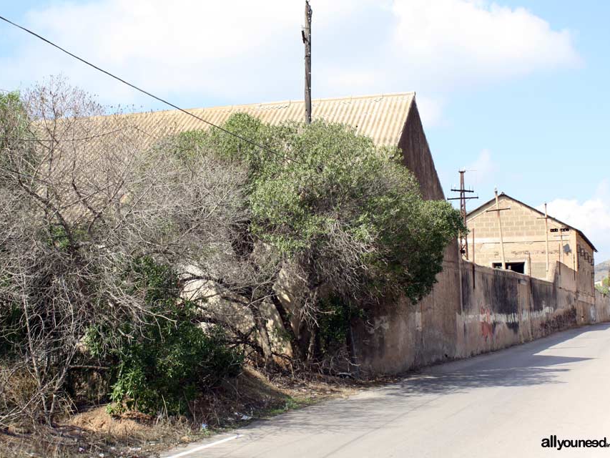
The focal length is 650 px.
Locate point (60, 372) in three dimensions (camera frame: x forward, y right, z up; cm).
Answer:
(971, -365, -214)

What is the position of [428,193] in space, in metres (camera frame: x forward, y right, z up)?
(22.45, 4.20, 1.21)

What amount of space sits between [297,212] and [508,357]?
1405cm

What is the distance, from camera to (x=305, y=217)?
1267cm

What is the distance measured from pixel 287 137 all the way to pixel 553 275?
37.8m

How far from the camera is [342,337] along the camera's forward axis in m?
15.7

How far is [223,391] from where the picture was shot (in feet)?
38.9

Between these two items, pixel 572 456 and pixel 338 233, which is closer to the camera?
pixel 572 456

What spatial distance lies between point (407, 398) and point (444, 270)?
10084 mm

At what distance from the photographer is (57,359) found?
9681mm

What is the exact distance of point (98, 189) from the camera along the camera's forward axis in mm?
9987

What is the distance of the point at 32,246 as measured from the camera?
30.4 ft

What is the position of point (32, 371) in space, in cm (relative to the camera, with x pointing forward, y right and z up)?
(957, -401, -209)

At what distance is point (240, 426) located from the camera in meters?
10.4

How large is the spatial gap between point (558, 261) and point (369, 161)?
39.4 meters

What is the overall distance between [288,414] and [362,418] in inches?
53.4

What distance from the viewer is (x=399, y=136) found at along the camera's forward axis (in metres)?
20.4

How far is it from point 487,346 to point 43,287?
2176 cm

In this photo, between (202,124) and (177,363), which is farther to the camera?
(202,124)

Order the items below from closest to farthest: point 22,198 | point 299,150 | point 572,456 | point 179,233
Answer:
point 572,456
point 22,198
point 179,233
point 299,150

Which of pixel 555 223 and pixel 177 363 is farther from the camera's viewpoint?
pixel 555 223

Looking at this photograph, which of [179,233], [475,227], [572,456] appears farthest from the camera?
[475,227]

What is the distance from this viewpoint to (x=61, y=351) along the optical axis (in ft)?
31.8
